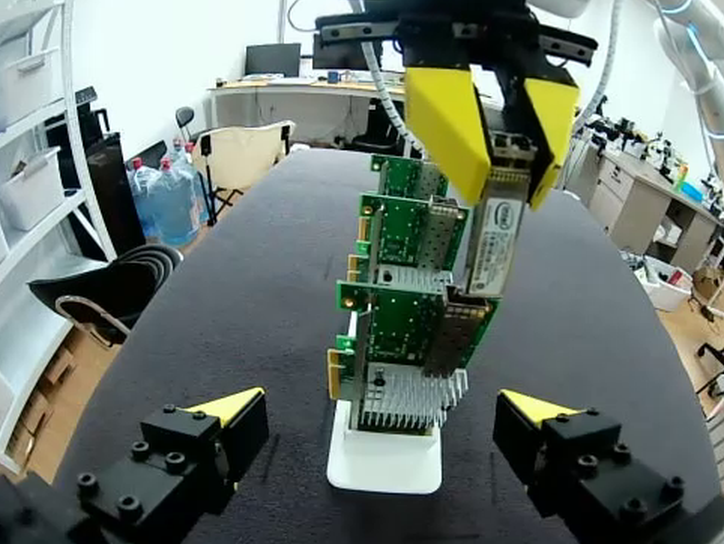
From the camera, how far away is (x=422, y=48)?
10.5cm

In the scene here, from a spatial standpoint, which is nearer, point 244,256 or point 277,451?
point 277,451

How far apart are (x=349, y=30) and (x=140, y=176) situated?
1.924 meters

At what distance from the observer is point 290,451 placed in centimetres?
19.8

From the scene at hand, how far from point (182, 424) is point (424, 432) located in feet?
0.509

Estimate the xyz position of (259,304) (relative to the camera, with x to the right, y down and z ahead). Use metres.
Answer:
(-0.105, 0.032, 0.309)

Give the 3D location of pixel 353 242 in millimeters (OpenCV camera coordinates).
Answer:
(-11, -37, 402)

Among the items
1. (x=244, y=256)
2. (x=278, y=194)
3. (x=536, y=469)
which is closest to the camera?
(x=536, y=469)

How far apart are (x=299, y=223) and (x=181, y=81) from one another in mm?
2461

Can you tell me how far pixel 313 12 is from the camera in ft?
7.634

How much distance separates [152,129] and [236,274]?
2292 millimetres

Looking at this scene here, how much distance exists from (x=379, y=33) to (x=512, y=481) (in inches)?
11.69

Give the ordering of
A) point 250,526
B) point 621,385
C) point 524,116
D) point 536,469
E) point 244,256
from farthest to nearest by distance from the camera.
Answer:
point 244,256
point 621,385
point 250,526
point 524,116
point 536,469

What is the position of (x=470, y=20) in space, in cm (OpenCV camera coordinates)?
(4.9, -12.0, 10.7)

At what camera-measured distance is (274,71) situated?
256.7cm

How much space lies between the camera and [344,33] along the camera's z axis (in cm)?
11.8

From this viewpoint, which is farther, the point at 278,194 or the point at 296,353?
the point at 278,194

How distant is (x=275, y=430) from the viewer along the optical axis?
20.9 centimetres

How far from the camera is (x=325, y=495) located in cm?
17.4

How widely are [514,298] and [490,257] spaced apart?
0.897 feet

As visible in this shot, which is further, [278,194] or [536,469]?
[278,194]

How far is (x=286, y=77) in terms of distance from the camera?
257.4 cm

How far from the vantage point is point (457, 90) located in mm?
96
